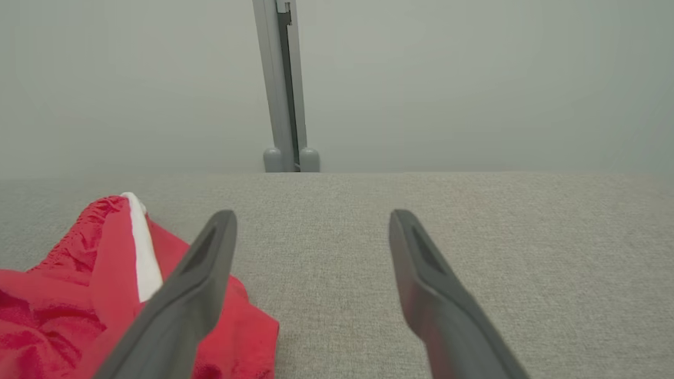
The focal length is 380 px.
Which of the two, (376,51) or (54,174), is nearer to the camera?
(376,51)

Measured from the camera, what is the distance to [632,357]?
0.741 feet

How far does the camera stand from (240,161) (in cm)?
77.4

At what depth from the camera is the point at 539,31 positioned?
61.0 cm

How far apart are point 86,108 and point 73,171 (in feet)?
0.576

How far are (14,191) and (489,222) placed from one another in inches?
20.77

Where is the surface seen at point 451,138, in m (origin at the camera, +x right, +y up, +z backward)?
(0.211, 0.094, -0.722)

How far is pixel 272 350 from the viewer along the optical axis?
20.3 centimetres

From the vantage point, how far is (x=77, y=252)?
0.893 ft

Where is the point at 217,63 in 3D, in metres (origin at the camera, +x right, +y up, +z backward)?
(-0.214, 0.227, -0.662)

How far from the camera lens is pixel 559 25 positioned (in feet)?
1.979

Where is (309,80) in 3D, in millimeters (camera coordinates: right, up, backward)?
(-51, 195, -674)

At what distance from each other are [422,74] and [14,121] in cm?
83.7

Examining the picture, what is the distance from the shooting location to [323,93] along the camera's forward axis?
0.686 metres

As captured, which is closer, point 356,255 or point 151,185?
point 356,255

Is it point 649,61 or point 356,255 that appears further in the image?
point 649,61

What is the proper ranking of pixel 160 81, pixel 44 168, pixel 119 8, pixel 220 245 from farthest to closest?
pixel 44 168 > pixel 160 81 > pixel 119 8 > pixel 220 245

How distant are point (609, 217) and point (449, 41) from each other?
39.0cm

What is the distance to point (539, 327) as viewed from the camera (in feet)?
0.797

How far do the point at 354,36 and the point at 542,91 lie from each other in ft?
1.082

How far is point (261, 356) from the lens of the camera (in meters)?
0.198

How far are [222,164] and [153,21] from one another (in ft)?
0.965

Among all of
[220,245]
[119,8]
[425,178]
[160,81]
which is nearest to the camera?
[220,245]
